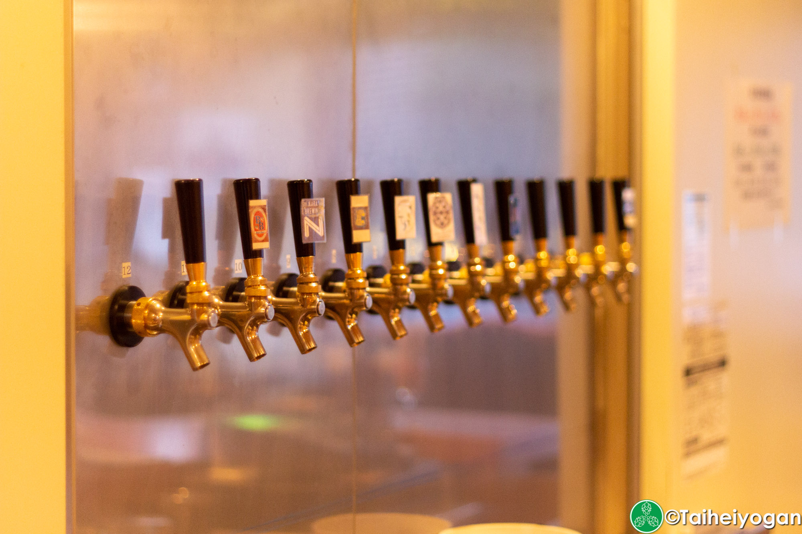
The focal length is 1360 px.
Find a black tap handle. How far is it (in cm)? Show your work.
Pixel: (191, 219)
Edge pixels: (187, 180), (195, 262)
Size in pixels = √((195 - 187)² + (262 - 180)²) = 82 px
Actual size ≈ 7.7 cm
Distance = focal length × actual size / size in pixels = 1360 × 7.7 / 82 = 127.7 cm
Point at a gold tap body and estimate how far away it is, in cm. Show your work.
Pixel: (179, 317)
Edge pixels: (132, 327), (216, 308)
Size in pixels = √((216 - 132)² + (327 - 308)²) = 86 px
Actual size ≈ 7.9 cm
Distance = focal length × actual size / size in pixels = 1360 × 7.9 / 86 = 124.9 cm
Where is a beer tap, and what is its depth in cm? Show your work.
Pixel: (155, 308)
Edge pixels: (158, 333), (202, 183)
Size in pixels = √((202 - 158)² + (333 - 183)²) = 156 px
Actual size ≈ 14.4 cm
Distance = focal length × actual size / size in pixels = 1360 × 14.4 / 156 = 125.5 cm
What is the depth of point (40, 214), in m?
1.20
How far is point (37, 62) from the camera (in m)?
1.19
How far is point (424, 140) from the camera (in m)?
1.62
